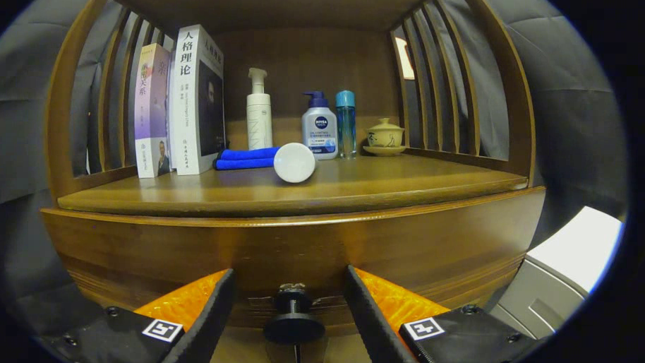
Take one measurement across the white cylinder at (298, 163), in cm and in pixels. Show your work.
Actual size ≈ 3.8 cm
Opposite edges: (273, 163), (316, 163)
Size in the image = 316 − 273 = 43 px
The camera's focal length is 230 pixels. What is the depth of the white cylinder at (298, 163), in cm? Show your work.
Depth = focal length × actual size ÷ size in the image = 230 × 3.8 ÷ 43 = 20.3 cm
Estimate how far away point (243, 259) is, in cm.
13.9
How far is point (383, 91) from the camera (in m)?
0.476
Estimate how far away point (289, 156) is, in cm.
20.3
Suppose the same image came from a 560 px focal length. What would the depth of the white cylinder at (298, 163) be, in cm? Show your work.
Depth = focal length × actual size ÷ size in the image = 560 × 3.8 ÷ 43 = 49.5 cm
